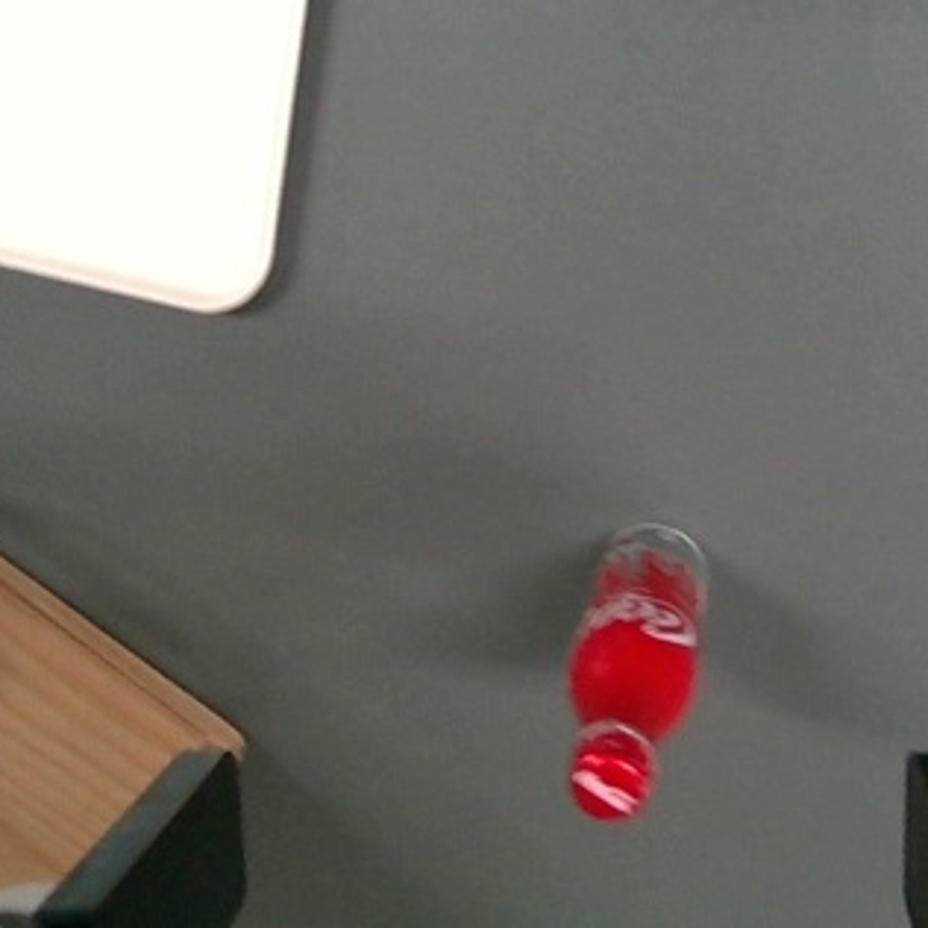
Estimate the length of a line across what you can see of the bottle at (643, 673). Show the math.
Physical span ≈ 5.0 cm
Opposite edges: (572, 664), (694, 681)
Span in pixels = sqrt((694 - 572)^2 + (681 - 664)^2) = 123 px
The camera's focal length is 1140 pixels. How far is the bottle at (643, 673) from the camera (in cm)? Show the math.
Distance from the camera = focal length * physical span / span in pixels = 1140 * 5.0 / 123 = 46.3 cm
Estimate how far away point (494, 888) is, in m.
0.631
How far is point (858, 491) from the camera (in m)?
0.555
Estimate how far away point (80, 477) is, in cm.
58.5
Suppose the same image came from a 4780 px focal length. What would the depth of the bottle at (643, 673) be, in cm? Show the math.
Distance from the camera = focal length * physical span / span in pixels = 4780 * 5.0 / 123 = 194.3 cm
